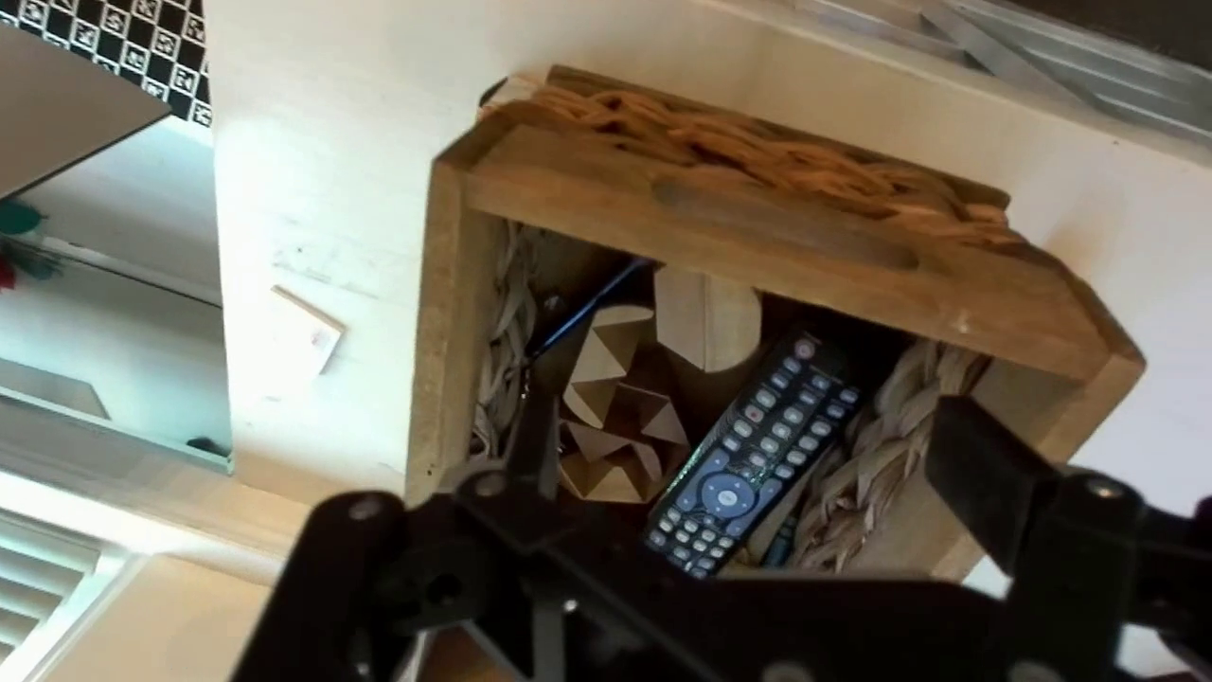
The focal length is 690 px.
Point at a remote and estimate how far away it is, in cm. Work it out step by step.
Pixel: (780, 424)
Edge pixels: (714, 425), (792, 484)
Span in pixels = √((792 − 714)² + (484 − 425)²) = 98 px
Actual span ≈ 4.6 cm
Depth = focal length × actual span / span in pixels = 690 × 4.6 / 98 = 32.4 cm
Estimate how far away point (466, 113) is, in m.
0.360
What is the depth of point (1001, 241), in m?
0.224
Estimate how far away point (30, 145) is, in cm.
44.1
